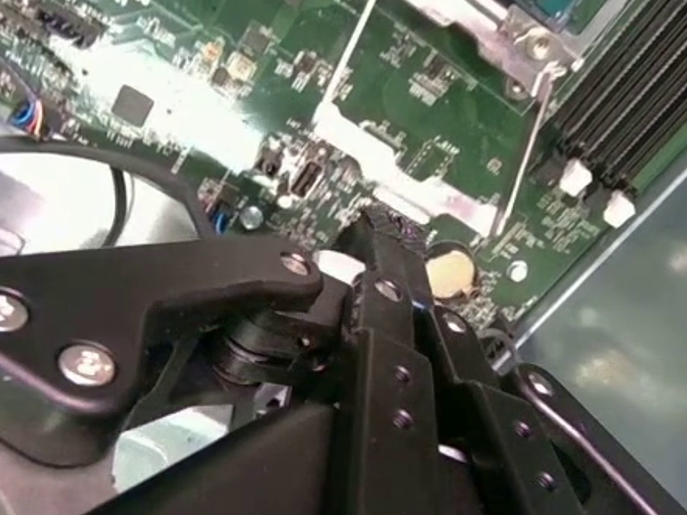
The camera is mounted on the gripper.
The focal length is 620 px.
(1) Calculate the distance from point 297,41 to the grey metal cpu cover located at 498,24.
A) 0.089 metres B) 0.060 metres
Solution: B) 0.060 metres
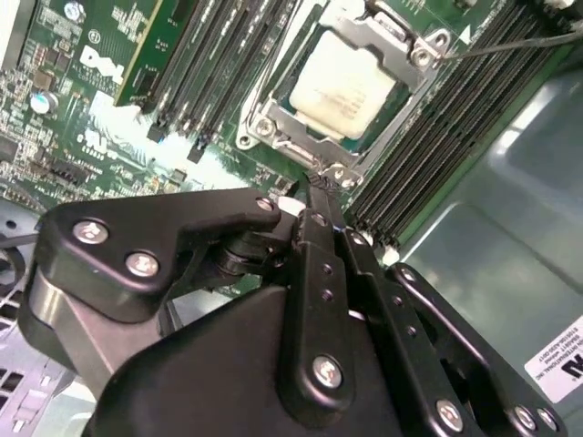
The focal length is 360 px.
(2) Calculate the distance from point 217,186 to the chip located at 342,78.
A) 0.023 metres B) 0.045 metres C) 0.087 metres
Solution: C) 0.087 metres
